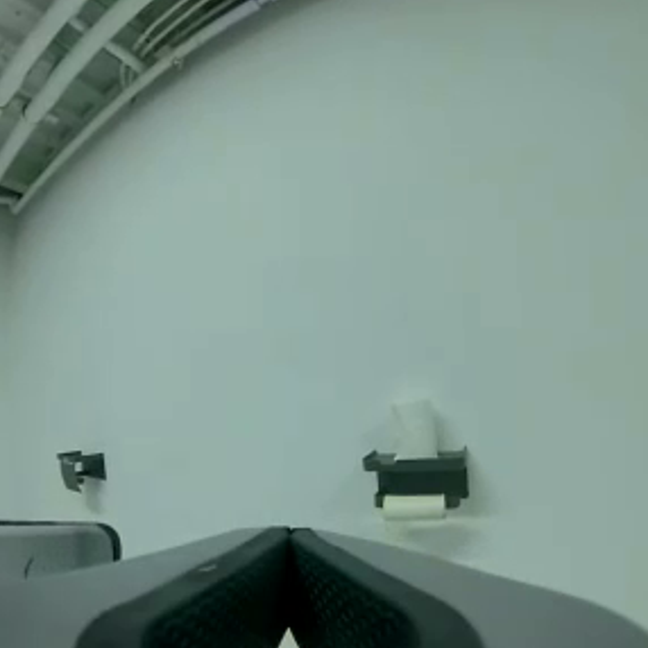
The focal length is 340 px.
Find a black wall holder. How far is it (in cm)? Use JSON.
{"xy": [438, 474], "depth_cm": 58.2}
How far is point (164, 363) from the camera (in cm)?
100.9
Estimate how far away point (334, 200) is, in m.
0.775
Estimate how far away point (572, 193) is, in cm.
52.8
